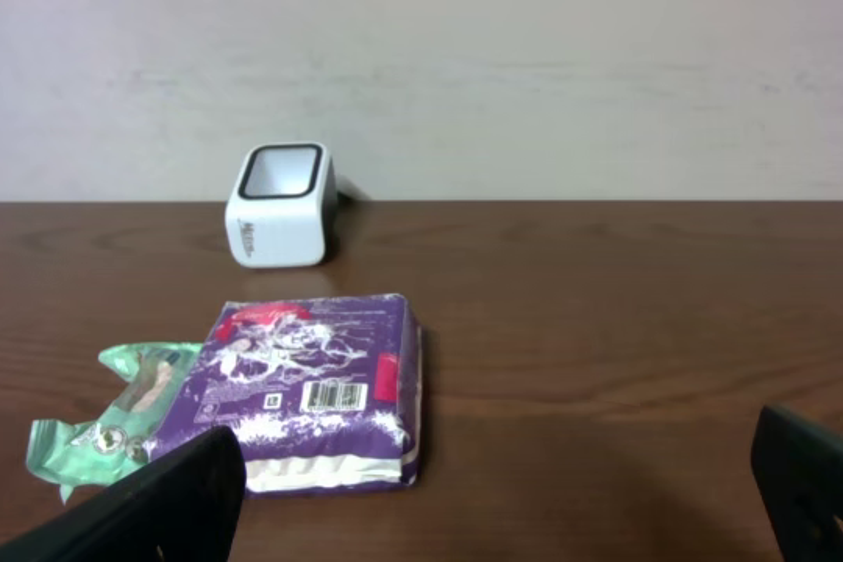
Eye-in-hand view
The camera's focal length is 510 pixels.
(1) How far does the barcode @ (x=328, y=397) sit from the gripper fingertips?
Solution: About 179 millimetres.
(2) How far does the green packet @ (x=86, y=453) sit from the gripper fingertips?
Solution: About 255 millimetres.
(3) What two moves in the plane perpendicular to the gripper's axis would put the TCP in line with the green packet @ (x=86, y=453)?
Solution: 198 millimetres left, 110 millimetres down.
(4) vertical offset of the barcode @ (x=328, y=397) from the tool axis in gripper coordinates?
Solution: 88 millimetres down.
